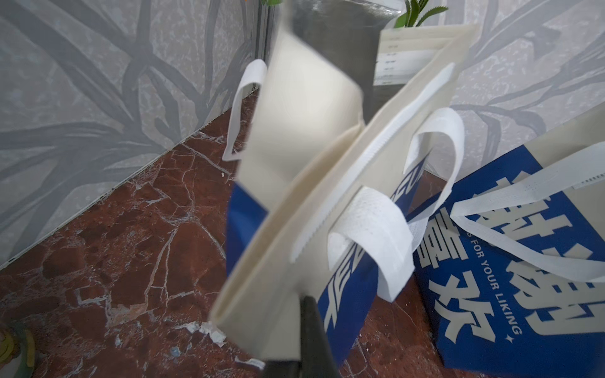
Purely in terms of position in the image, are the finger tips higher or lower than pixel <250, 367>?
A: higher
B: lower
A
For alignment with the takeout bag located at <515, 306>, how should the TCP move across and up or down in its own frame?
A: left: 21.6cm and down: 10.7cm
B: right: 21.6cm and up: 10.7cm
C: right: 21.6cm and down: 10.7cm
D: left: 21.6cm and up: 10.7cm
C
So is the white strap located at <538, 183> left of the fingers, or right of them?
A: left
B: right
B
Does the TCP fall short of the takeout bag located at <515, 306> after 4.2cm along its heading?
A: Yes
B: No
A
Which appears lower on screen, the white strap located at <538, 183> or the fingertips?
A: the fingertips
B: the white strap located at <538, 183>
A
